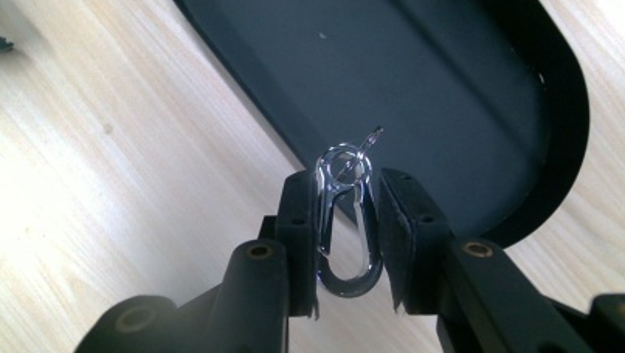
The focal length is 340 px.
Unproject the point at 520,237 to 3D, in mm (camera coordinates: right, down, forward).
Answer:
(119, 35, 190)

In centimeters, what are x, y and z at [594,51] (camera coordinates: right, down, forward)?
(17.5, -7.7, 20.6)

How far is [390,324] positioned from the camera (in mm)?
218

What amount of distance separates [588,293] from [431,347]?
0.107 meters

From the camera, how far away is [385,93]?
210 millimetres

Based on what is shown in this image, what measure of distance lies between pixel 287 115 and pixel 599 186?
8.01 inches

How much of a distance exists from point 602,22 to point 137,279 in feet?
1.091

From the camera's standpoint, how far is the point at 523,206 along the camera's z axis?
8.29 inches

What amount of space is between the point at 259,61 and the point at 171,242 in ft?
0.419

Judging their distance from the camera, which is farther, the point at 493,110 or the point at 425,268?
the point at 493,110

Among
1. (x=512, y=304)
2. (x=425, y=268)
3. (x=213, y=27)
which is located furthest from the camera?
(x=213, y=27)

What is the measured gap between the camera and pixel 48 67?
0.211 meters

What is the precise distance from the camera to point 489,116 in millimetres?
210

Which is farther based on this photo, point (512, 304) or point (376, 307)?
point (376, 307)

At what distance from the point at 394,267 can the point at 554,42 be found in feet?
0.594

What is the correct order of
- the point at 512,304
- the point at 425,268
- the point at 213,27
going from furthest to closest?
the point at 213,27 → the point at 425,268 → the point at 512,304

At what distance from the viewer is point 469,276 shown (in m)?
0.062

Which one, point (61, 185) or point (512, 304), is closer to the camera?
point (512, 304)

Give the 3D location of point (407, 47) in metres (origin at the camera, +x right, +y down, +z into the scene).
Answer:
(0.059, -0.081, 0.209)

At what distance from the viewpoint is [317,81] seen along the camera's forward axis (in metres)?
0.210

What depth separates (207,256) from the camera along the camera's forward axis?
0.215 metres

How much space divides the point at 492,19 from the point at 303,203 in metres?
0.196

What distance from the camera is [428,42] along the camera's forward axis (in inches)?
8.21
